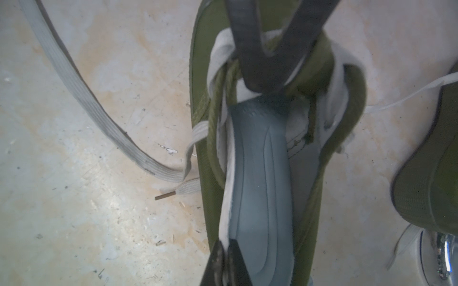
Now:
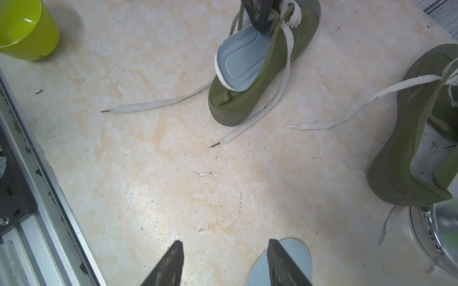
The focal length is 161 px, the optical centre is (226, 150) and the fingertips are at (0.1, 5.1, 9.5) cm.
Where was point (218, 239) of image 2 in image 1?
[187, 258]
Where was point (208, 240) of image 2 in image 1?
[170, 259]
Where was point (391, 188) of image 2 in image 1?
[431, 209]
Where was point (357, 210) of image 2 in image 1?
[372, 226]
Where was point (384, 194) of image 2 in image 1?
[412, 212]
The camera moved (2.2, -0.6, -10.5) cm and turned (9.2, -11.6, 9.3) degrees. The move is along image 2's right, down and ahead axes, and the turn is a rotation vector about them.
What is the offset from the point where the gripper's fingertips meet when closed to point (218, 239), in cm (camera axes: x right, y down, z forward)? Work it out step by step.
Match in image 1: (187, 258)
Lens distortion: small
Without the rotation = (187, 258) rotated by (-9.2, 11.6, -9.3) degrees = (239, 301)
Shift in y = 301 - 239 = 62 px
Pixels from centre = 301 - 150 = 151 px
Depth = (focal length * move down - pixels from centre * move ahead) / shift = (161 * (-0.6) - 151 * (-10.5)) / 62 = (-96.6 - (-1585.5)) / 62 = 1488.9 / 62 = 24.0 cm
Right of the camera: about -1.2 cm
Down from the camera: about 12.3 cm
Offset = (right, down, depth) - fingertips = (-1.2, 12.3, 24.0) - (0.1, 5.1, 9.5) = (-1.3, 7.2, 14.5) cm
Would the fingertips close on that exact spot? no
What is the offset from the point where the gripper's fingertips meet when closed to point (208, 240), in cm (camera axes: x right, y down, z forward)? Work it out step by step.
Match in image 1: (170, 259)
Lens distortion: small
Without the rotation = (170, 259) rotated by (-9.2, 11.6, -9.3) degrees = (221, 302)
Shift in y = 302 - 240 = 62 px
Pixels from centre = 302 - 150 = 152 px
Depth = (focal length * move down - pixels from centre * move ahead) / shift = (161 * (-0.6) - 152 * (-10.5)) / 62 = (-96.6 - (-1596)) / 62 = 1499.4 / 62 = 24.2 cm
Right of the camera: about -2.8 cm
Down from the camera: about 12.6 cm
Offset = (right, down, depth) - fingertips = (-2.8, 12.6, 24.2) - (0.1, 5.1, 9.5) = (-2.9, 7.5, 14.7) cm
Would the fingertips close on that exact spot? no
